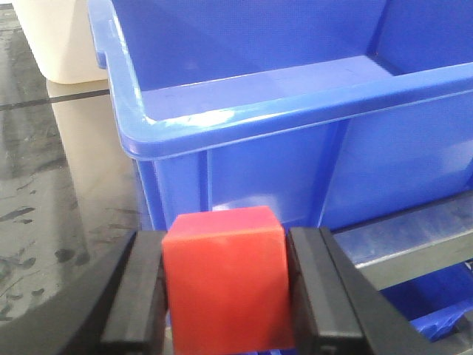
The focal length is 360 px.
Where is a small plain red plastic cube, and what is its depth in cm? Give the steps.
Position in the image: (225, 262)
Opposite edges: (167, 288), (287, 275)
Size in the image = √((287 − 167)² + (288 − 275)²) = 121 px
Physical size ≈ 3.3 cm
Distance from the camera = focal length × physical size / size in the image = 360 × 3.3 / 121 = 9.8 cm
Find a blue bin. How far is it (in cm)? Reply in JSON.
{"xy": [324, 111], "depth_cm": 22.8}
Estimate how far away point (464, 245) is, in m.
0.35
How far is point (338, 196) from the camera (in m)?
0.31
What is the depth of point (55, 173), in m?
0.41
